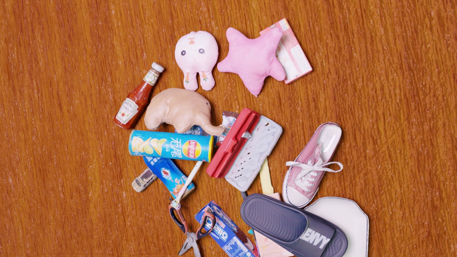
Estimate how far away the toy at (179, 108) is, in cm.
85.8
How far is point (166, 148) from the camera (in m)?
0.817
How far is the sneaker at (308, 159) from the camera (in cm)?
80.2
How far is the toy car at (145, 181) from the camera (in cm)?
93.7
